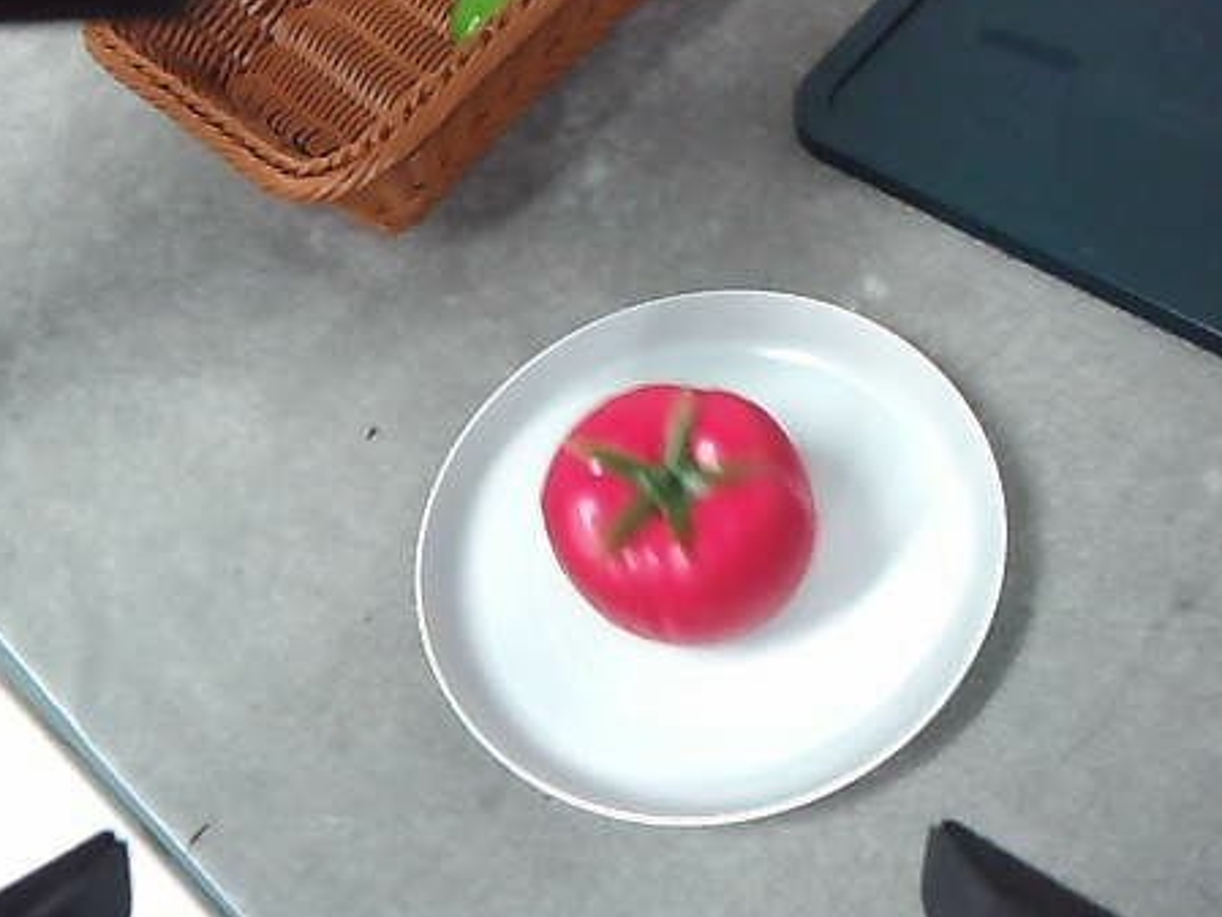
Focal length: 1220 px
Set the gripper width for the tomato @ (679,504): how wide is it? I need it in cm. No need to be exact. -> 8 centimetres
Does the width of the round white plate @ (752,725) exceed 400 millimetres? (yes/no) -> No
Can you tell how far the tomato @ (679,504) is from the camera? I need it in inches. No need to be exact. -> 14 inches
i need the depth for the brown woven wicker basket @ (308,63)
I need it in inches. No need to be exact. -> 22 inches
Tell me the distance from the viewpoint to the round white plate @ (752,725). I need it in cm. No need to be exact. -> 37 centimetres
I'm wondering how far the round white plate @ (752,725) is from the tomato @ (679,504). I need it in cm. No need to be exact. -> 7 centimetres
